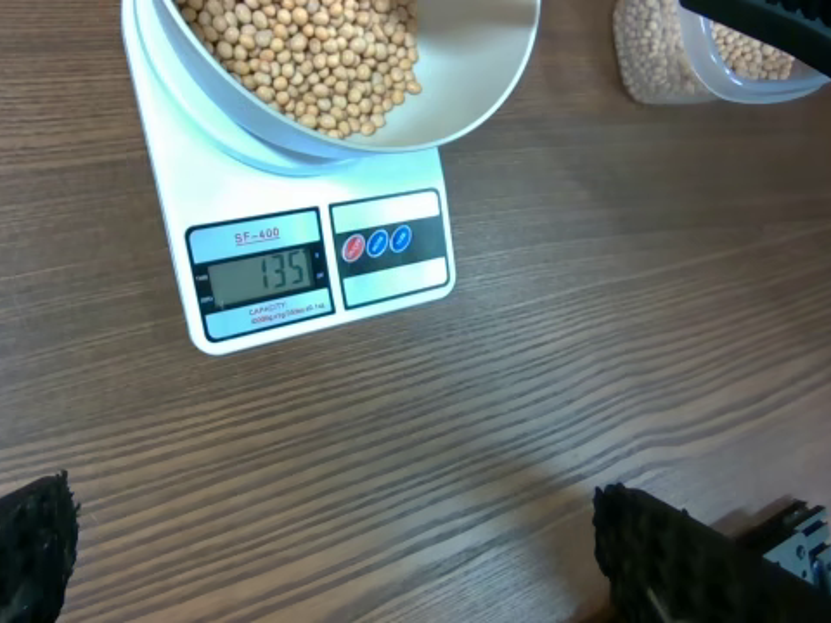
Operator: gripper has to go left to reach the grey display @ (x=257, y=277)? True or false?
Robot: True
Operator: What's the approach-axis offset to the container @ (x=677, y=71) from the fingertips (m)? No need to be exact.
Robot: I'd say 0.32m.
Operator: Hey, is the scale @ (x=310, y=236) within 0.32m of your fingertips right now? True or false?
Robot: True
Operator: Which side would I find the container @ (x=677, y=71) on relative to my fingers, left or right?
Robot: Going by the photo, right.
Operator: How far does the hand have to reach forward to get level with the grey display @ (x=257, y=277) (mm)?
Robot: 182mm.
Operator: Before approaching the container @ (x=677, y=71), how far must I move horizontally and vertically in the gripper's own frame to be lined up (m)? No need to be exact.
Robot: Move 0.21m right and 0.05m up.
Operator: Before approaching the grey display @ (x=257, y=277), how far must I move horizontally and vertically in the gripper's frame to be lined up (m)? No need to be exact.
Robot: Move the gripper 0.04m left and 0.03m down.
